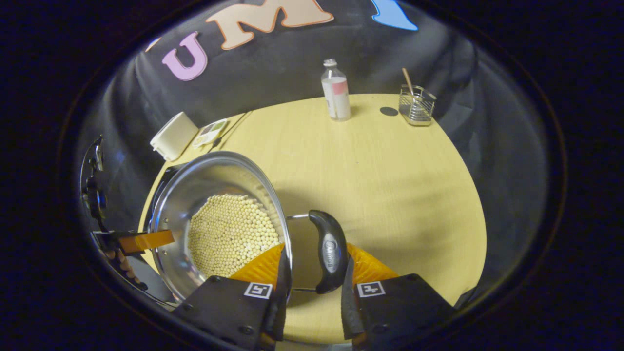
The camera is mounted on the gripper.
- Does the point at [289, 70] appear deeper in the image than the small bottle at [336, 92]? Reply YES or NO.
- YES.
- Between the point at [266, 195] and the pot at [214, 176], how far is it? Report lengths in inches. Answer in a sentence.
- Taking depth into account, the pot at [214, 176] and the point at [266, 195] are 4.0 inches apart.
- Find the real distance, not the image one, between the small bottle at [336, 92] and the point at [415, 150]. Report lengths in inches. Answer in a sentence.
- Going straight from the small bottle at [336, 92] to the point at [415, 150] covers 8.6 inches.
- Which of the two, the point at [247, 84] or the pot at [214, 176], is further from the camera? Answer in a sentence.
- Ranking the point at [247, 84] and the pot at [214, 176] by depth, the farther comes out as the point at [247, 84].
